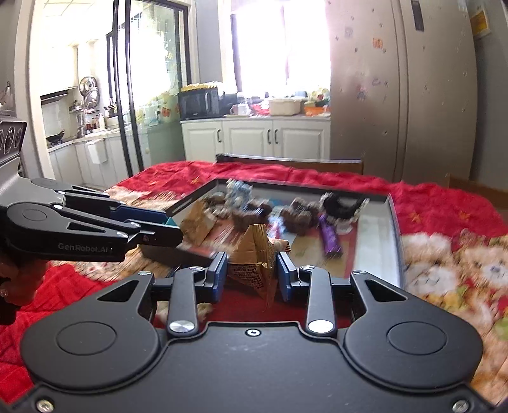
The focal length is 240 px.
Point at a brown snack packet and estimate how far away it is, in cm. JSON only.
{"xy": [198, 222], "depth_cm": 31.1}
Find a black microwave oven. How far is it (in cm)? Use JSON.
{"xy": [198, 104], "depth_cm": 192.0}
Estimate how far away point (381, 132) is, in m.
1.11
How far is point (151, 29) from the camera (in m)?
1.71
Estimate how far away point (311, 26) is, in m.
1.64
